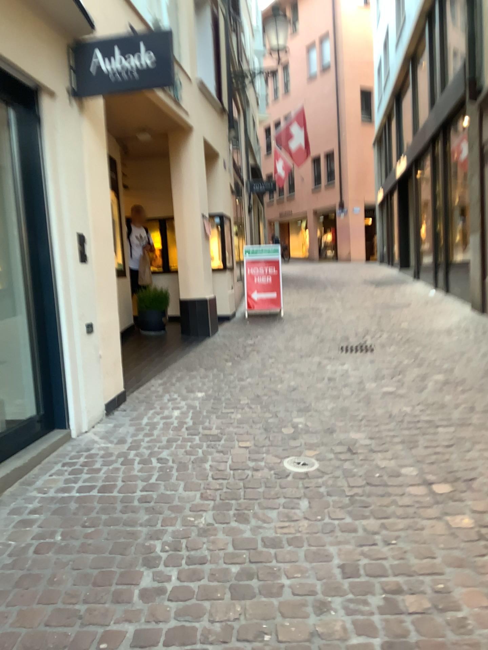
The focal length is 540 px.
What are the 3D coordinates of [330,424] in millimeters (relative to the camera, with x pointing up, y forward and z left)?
(-735, 3732, -605)

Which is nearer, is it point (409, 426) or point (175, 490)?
point (175, 490)

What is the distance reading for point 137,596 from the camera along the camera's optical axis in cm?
198

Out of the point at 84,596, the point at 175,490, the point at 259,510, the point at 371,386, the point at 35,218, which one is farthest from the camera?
the point at 371,386

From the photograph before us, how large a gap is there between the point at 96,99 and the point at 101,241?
3.33 feet

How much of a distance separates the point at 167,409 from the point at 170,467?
1.09 metres

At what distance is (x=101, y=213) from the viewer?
13.4 feet

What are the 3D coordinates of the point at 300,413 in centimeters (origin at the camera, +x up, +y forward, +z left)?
(-70, 395, -42)

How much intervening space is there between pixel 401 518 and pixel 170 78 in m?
3.09

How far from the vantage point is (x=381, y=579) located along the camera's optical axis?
6.76 feet

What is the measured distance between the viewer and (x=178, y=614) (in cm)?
188

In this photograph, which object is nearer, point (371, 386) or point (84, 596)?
point (84, 596)

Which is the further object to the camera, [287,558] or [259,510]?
[259,510]

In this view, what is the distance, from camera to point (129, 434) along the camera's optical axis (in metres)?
3.66

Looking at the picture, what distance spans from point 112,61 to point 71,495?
9.17 ft

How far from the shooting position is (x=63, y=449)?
134 inches

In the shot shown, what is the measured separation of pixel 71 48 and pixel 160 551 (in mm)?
3275

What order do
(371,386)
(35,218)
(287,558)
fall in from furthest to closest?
1. (371,386)
2. (35,218)
3. (287,558)

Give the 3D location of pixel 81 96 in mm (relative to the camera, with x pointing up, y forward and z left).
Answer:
(1553, 3783, 1132)

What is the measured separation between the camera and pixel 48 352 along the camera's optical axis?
366 cm

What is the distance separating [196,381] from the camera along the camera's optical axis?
4875mm

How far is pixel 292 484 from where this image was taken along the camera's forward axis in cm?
284

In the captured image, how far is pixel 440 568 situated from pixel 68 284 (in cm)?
276
